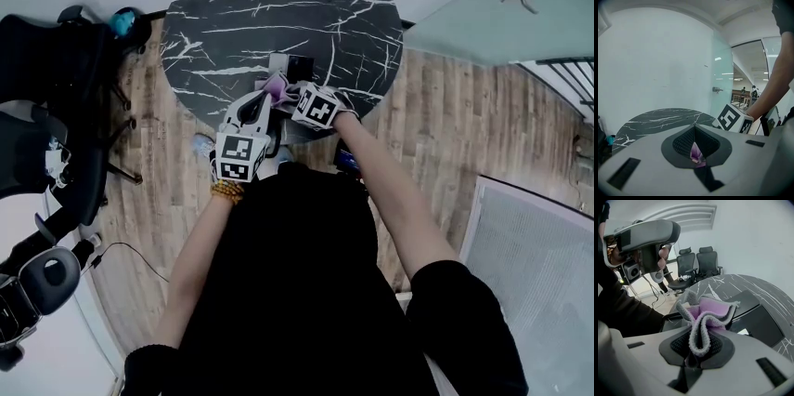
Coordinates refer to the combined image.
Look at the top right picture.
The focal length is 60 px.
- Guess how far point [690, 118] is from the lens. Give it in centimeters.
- 53 centimeters from the camera.
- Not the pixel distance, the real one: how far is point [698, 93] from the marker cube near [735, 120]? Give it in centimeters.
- They're about 85 centimeters apart.
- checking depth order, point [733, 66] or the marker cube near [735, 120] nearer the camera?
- It's the marker cube near [735, 120].
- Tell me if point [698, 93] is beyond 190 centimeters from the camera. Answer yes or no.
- no
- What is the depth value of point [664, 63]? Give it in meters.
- Depth: 0.61 meters.
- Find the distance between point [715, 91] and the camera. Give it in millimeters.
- 913 millimeters or so.
